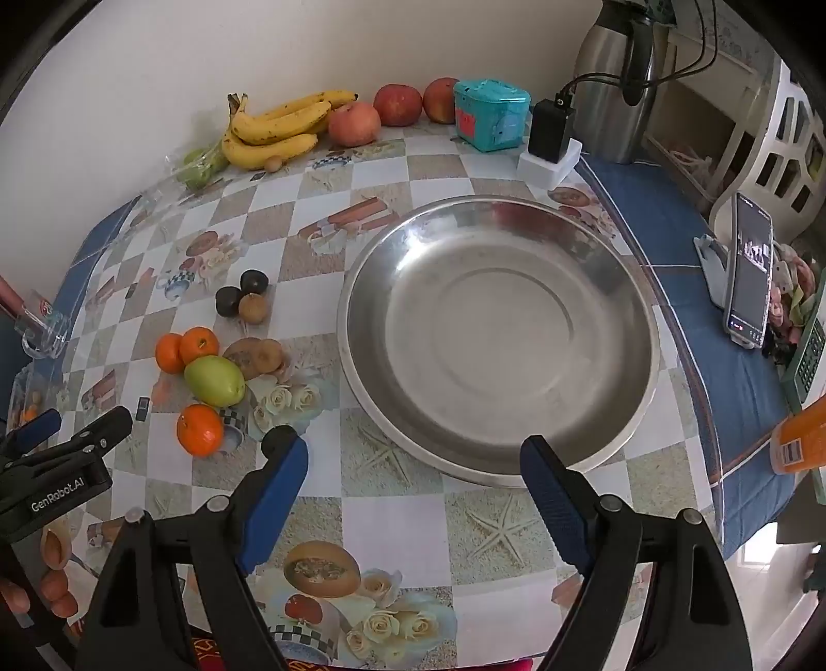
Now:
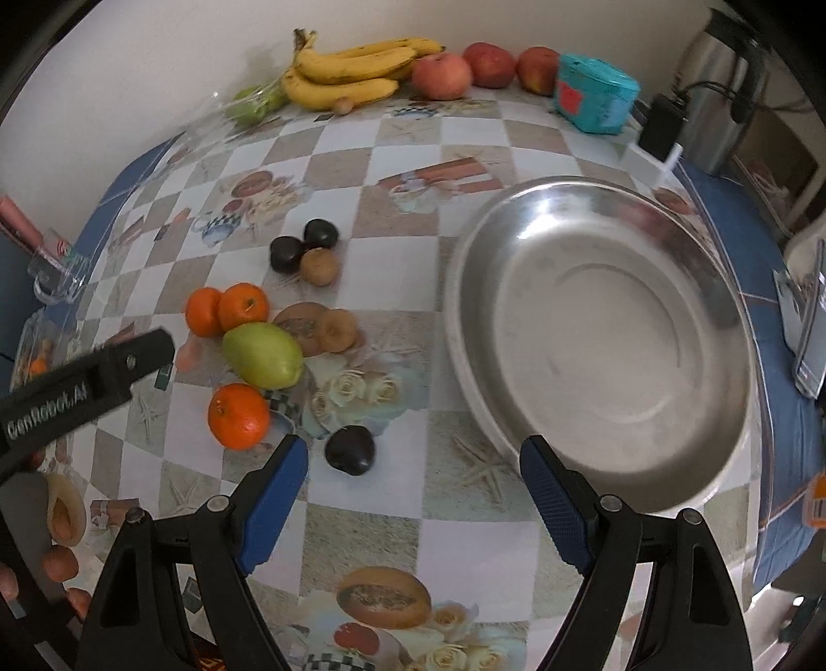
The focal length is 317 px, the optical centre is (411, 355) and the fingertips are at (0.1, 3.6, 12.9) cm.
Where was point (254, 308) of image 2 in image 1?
[206, 345]
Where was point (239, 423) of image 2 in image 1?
[201, 434]
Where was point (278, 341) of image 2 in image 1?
[225, 368]
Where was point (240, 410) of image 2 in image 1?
[201, 424]
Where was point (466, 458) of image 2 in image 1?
[372, 444]
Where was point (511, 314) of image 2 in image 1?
[401, 325]
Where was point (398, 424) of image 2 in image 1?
[317, 422]
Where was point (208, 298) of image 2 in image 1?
[172, 342]
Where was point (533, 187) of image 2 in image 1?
[418, 214]
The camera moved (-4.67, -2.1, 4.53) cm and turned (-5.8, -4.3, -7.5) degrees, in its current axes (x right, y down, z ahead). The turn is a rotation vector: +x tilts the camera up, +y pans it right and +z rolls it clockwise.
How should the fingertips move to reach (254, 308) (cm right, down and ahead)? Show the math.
Match in image 1: (206, 345)
Lens distortion: too large to triangulate
Depth ≈ 18.5 cm
Right of the camera ≈ -10.1 cm
Down from the camera ≈ -3.0 cm
Offset = (right, down, depth) - fingertips = (-10.1, -3.0, 18.5) - (0.1, 3.6, 12.9) = (-10.2, -6.6, 5.6) cm
Between the fingers? no
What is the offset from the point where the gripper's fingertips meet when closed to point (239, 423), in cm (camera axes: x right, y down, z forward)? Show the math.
Match in image 1: (201, 434)
Lens distortion: large, but it has little effect on this depth
With the camera's turn undone = (201, 434) rotated by (5.8, 4.3, 7.5) degrees = (231, 373)
Shift in y = 373 - 423 = -50 px
Pixels from centre = 373 - 355 = 18 px
Depth = (focal length × move down - pixels from centre × move ahead) / shift = (317 × (-2.1) - 18 × 4.53) / (-50) = (-665.7 - 81.54) / (-50) = -747.24 / (-50) = 14.9 cm
Right of the camera ≈ -9.1 cm
Down from the camera ≈ 3.7 cm
Offset = (right, down, depth) - fingertips = (-9.1, 3.7, 14.9) - (0.1, 3.6, 12.9) = (-9.2, 0.1, 2.0) cm
Between the fingers? no
